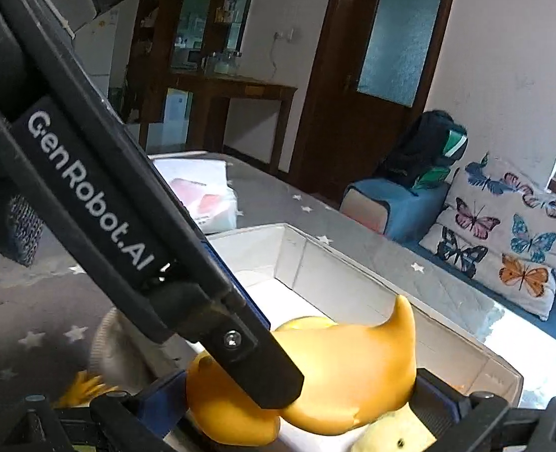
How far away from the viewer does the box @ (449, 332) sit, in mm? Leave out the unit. 274
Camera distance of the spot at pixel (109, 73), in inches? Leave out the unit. 148.8
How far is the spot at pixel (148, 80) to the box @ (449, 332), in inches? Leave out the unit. 163.3
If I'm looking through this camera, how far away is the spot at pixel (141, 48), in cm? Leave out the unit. 389.9
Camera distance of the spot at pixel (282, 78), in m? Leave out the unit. 2.577
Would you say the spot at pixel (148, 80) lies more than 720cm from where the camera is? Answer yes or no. No
